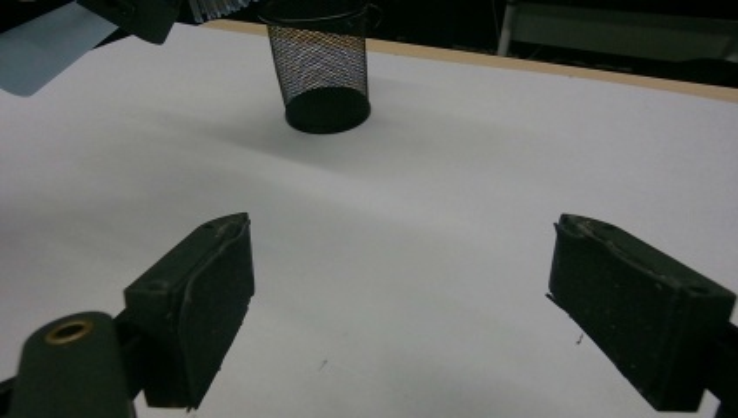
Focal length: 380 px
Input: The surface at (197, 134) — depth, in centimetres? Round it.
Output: 35 centimetres
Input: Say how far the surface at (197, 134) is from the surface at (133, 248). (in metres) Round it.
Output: 0.14 metres
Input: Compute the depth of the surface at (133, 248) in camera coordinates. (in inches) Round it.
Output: 10 inches
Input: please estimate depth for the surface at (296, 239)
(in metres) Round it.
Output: 0.25 metres
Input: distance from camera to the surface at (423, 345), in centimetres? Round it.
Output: 19 centimetres
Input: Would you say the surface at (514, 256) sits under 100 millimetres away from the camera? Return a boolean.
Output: False
